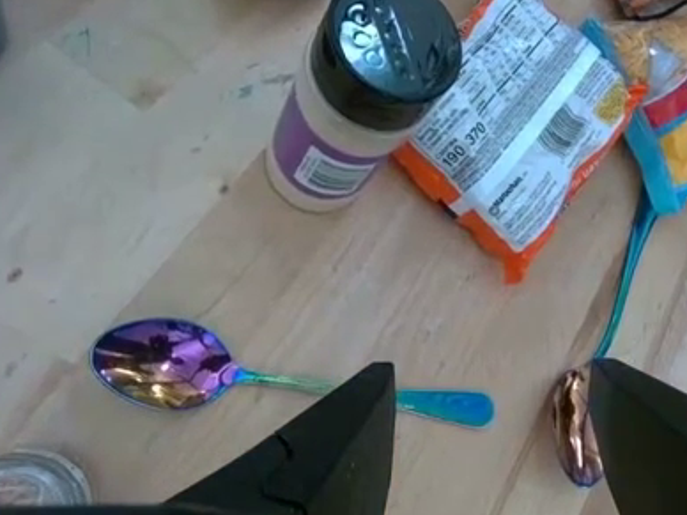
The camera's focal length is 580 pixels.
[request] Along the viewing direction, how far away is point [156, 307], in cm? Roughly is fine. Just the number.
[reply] 24
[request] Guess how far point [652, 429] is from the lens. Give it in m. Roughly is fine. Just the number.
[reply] 0.07
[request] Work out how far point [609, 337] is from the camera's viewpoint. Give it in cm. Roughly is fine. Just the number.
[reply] 30
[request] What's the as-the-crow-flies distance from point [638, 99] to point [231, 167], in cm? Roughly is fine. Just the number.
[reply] 22
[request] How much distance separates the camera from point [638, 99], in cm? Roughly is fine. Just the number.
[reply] 30
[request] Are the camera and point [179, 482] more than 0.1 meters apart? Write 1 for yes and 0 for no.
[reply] 1
